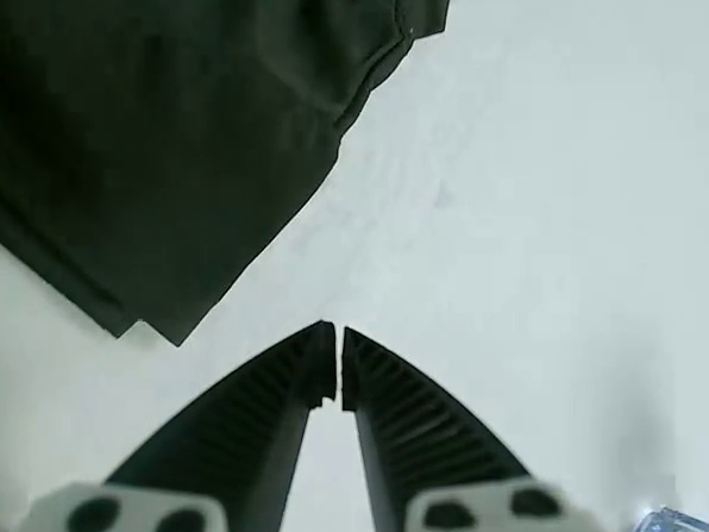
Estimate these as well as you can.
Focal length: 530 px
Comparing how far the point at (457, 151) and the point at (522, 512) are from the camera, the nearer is the point at (522, 512).
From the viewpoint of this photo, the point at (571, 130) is 301 millimeters away.
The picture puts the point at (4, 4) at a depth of 158 millimeters.
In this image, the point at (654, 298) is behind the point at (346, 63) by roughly 131 millimeters.
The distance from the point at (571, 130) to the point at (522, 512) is 272 millimeters.
